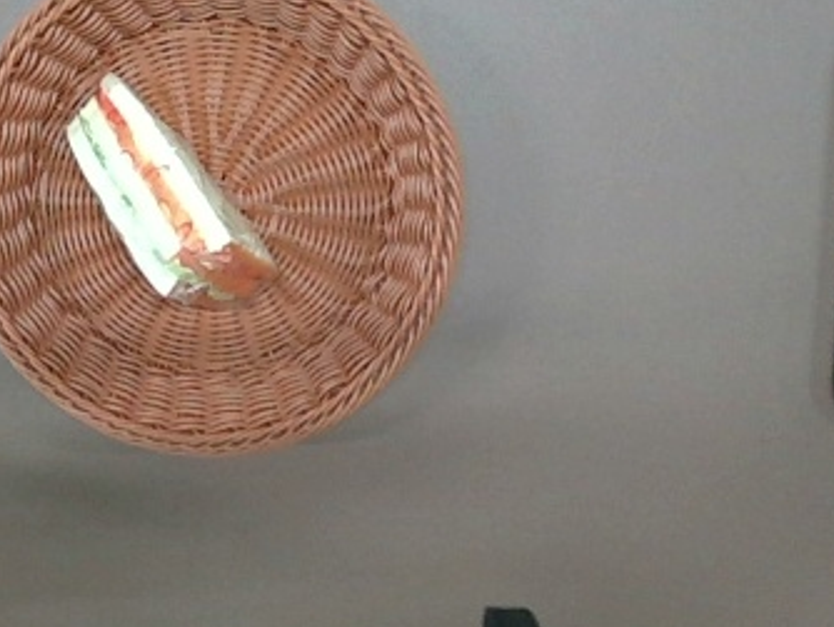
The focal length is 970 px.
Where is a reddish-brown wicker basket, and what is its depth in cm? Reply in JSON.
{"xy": [288, 81], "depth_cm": 57.9}
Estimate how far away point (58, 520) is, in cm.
65.2
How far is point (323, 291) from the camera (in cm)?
60.6
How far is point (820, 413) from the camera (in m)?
0.644
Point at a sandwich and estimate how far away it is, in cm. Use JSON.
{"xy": [196, 248], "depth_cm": 48.8}
